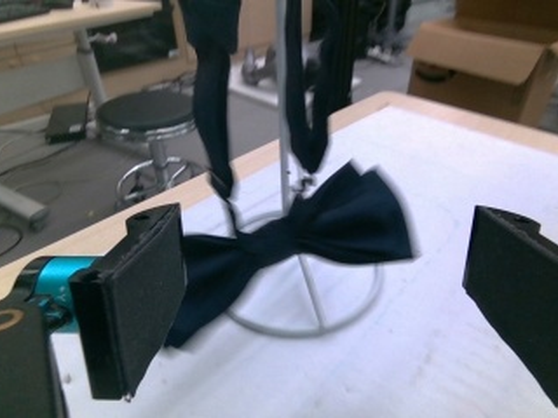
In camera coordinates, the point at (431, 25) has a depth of 162 centimetres.
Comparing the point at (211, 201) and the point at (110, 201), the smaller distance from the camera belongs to the point at (211, 201).
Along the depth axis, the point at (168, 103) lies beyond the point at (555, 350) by 113 centimetres.
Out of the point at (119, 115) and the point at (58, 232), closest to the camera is the point at (119, 115).
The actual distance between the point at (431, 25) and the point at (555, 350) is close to 186 centimetres.
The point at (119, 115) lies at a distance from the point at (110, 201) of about 51 centimetres.
